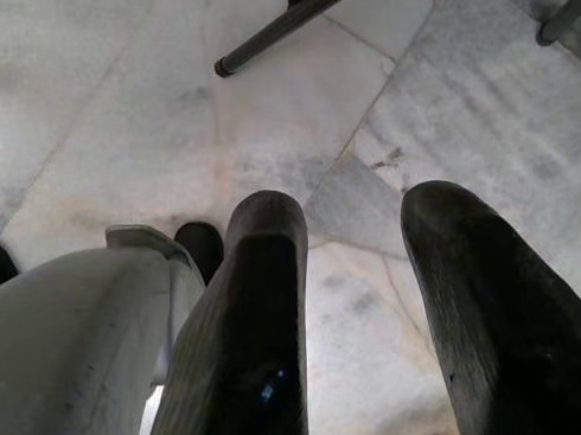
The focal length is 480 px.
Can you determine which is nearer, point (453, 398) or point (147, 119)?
point (453, 398)

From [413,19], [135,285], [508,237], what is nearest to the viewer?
[508,237]

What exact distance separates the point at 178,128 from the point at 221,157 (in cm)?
6.7

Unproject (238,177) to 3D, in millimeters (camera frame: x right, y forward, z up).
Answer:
(-68, 630, 53)

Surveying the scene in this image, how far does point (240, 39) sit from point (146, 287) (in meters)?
0.47

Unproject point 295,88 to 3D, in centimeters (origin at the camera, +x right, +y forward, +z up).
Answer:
(0.7, 62.1, 17.0)

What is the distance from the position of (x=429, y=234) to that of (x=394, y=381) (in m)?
0.62

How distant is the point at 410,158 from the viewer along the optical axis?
2.067 feet

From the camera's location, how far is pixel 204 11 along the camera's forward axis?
0.61m

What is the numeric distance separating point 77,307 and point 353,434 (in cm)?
57.3

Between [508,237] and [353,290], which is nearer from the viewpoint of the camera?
[508,237]

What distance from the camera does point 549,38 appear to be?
59.2 cm

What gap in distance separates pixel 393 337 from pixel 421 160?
23.8 cm

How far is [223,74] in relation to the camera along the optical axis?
0.61 m

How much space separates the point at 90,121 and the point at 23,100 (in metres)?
0.09

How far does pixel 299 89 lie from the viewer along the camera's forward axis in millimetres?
621

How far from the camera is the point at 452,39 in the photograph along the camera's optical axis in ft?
2.03

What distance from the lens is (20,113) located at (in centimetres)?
62.1

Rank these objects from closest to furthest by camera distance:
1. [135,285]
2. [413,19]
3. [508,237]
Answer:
[508,237] < [135,285] < [413,19]

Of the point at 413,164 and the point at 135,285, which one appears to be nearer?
the point at 135,285

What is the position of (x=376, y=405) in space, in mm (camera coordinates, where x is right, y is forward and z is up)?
(115, 654, -252)

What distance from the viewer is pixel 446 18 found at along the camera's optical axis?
61.6 cm

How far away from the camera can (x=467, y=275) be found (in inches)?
2.69
